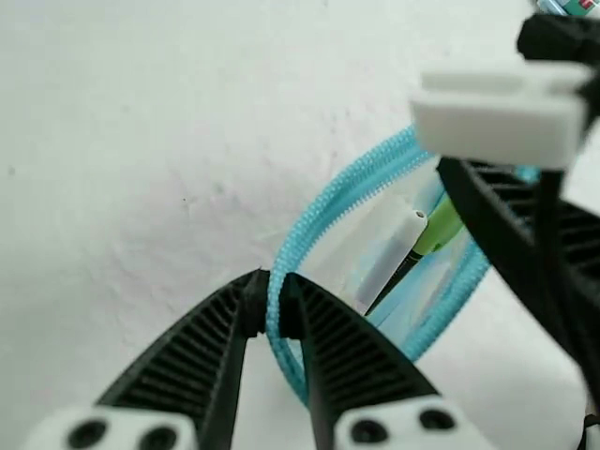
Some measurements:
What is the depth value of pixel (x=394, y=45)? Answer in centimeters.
~32.7 centimeters
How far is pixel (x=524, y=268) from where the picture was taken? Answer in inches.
~3.9 inches
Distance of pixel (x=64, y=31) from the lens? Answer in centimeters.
~34.6 centimeters
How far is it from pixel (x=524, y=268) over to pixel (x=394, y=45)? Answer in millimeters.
~271 millimeters
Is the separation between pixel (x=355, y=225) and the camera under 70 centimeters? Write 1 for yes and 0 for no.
1
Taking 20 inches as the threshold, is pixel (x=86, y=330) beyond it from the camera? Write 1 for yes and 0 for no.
0
